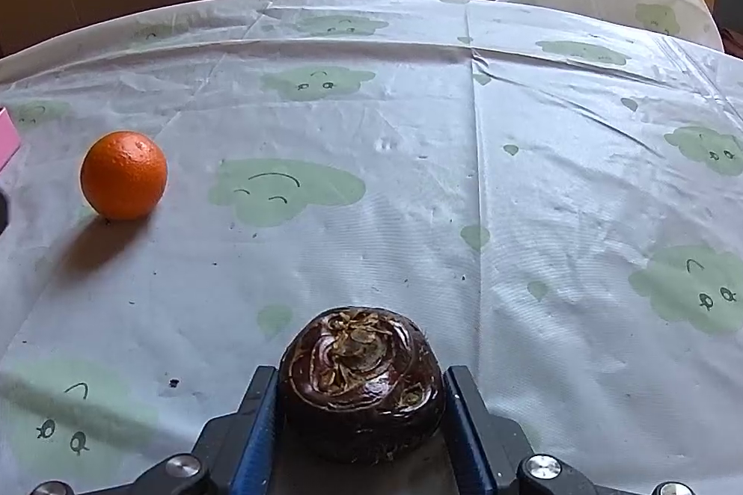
Quick one: depth of the dark brown round fruit located at (362, 384)? roughly 10.3 cm
Hey, how wide's the dark brown round fruit located at (362, 384)? roughly 4.0 cm
